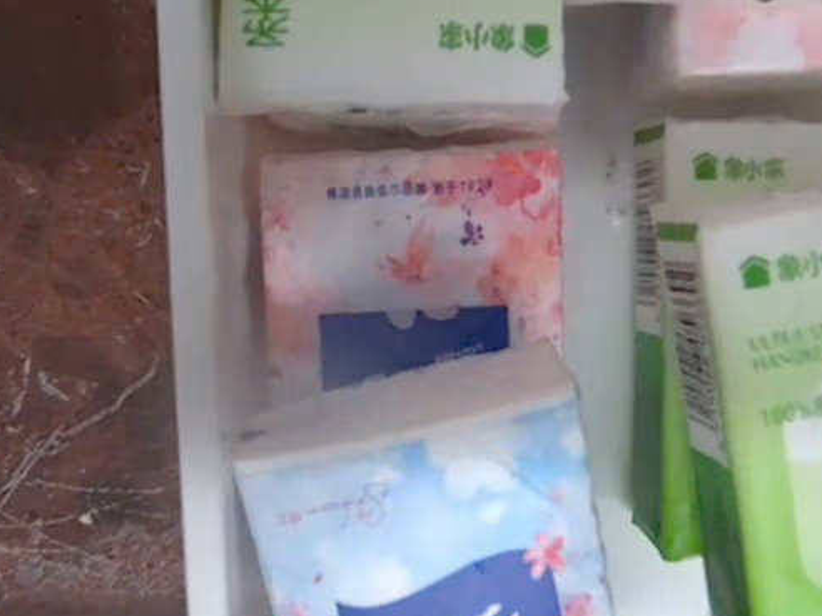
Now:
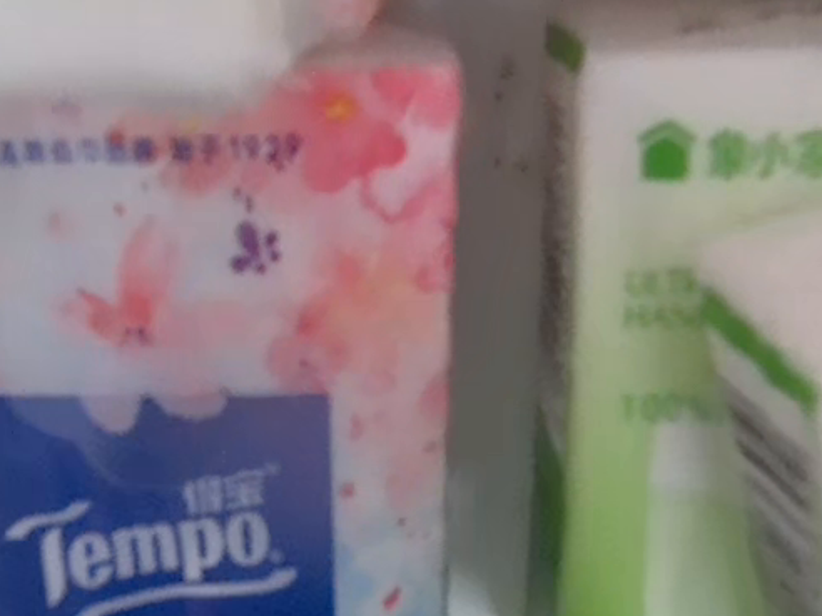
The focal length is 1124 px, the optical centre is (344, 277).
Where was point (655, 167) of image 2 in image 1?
[701, 173]
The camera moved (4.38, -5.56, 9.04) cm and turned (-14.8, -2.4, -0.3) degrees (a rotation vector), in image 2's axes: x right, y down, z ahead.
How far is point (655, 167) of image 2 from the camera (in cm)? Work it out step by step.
Same point in image 1: (701, 173)
Lens distortion: small
Without the rotation = (701, 173) rotated by (14.8, 2.4, 0.3) degrees = (779, -136)
Parallax in y = -136 − 167 = -303 px
Pixels from centre = -136 − 277 = -413 px
Depth = (focal length × move down − pixels from centre × move ahead) / parallax = (1124 × (-5.56) − (-413) × 9.04) / (-303) = (-6249.44 − (-3733.52)) / (-303) = -2515.92 / (-303) = 8.3 cm
